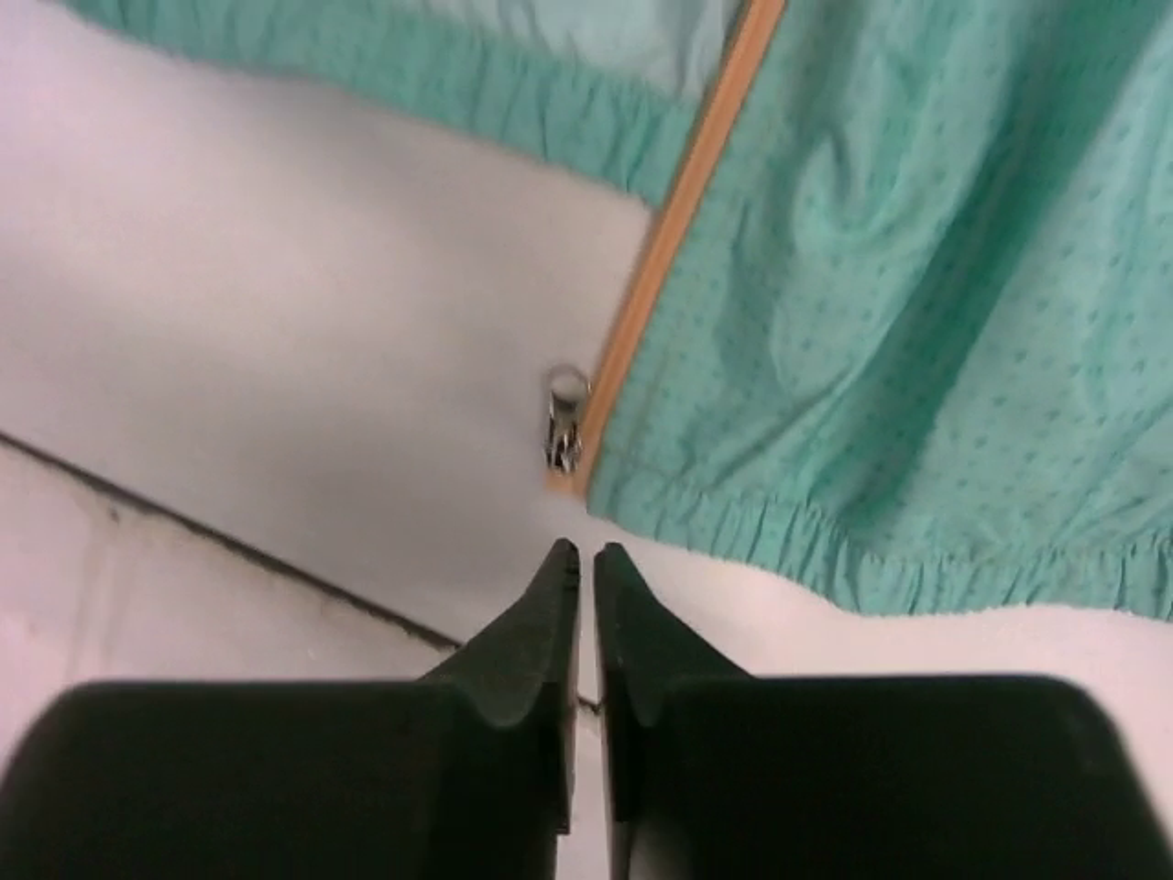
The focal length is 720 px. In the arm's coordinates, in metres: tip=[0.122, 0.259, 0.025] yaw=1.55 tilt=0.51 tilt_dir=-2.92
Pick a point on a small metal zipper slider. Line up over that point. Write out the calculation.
Small metal zipper slider: pixel (565, 418)
Going straight down, the gripper lands at: (605, 489)
Gap right in the picture ≈ -0.010 m
Gap up in the picture ≈ 0.018 m
Picture right, in the arm's axes = (cos(yaw), sin(yaw)) = (cos(1.55), sin(1.55)) = (0.021, 1.000)
Picture up, in the arm's axes = (-sin(yaw), cos(yaw)) = (-1.000, 0.021)
Move = gap right * picture right + gap up * picture up = -0.010 * (0.021, 1.000) + 0.018 * (-1.000, 0.021) = (-0.018, -0.010) m
Goal = tip + move = (0.122, 0.259) + (-0.018, -0.010) = (0.104, 0.249) m
Length of the move = sqrt((-0.018)^2 + (-0.010)^2) = 0.021 m
Lined up before moving (within 0.02 m)? 0.021 >= 0.02, so no
